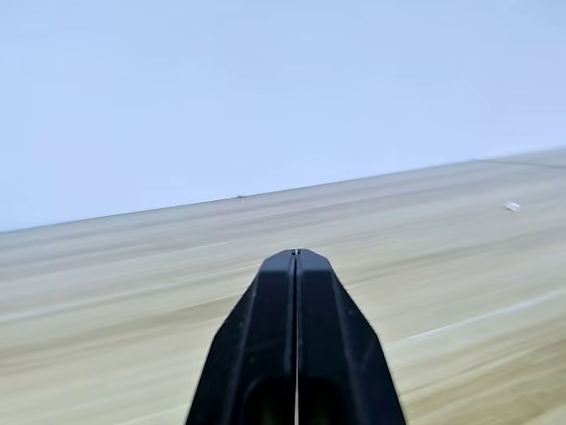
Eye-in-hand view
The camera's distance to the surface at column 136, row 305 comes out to 30 cm.
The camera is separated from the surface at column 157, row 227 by 51 cm.
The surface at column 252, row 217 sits 52 cm from the camera.
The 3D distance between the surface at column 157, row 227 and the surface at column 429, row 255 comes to 46 cm.
